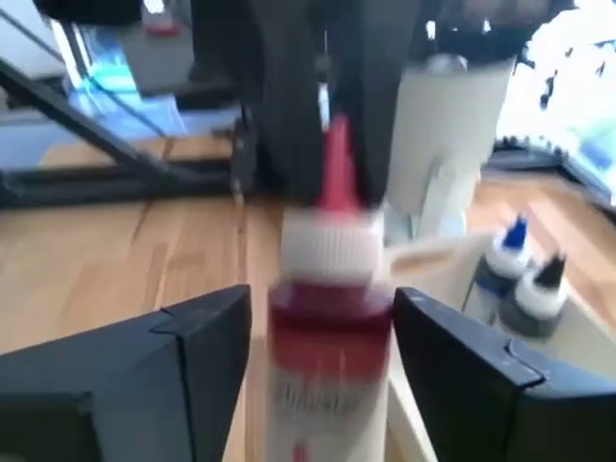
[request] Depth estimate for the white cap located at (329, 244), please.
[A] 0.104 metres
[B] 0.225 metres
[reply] A
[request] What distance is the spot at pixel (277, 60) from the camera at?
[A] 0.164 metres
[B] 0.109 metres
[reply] B
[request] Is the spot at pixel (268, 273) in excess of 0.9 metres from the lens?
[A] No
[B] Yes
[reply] A
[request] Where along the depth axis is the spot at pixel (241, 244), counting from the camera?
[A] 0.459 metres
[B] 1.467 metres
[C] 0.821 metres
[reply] A
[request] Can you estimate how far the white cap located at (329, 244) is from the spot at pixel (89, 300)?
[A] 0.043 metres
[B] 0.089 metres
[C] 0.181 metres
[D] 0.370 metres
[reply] D
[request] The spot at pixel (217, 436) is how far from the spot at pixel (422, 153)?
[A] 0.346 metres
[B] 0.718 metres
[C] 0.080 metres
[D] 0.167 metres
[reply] A
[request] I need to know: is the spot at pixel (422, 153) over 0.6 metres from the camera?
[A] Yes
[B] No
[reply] B
